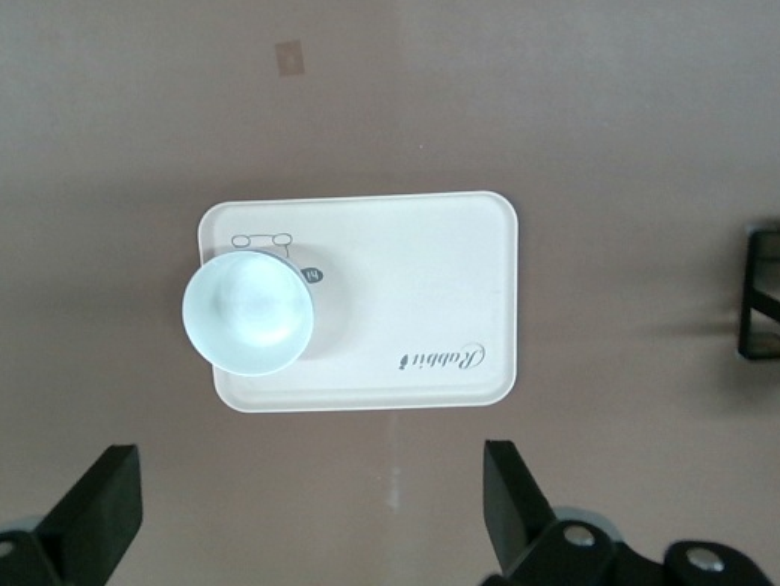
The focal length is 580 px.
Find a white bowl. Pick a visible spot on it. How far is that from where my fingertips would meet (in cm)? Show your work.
Where the fingertips would meet: pixel (314, 452), depth: about 16.4 cm
White bowl: pixel (248, 305), depth: about 56.4 cm
Forward = object depth - fingertip depth = 56.4 - 16.4 = 40.0 cm
Right of the fingertips: about -8.9 cm
Down from the fingertips: about 0.8 cm
Total distance = sqrt(forward^2 + right^2 + down^2) = sqrt(40.0^2 + (-8.9)^2 + 0.8^2) = 41.0 cm
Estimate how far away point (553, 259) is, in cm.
56.1
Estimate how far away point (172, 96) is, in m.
0.54
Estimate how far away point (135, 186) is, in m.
0.56
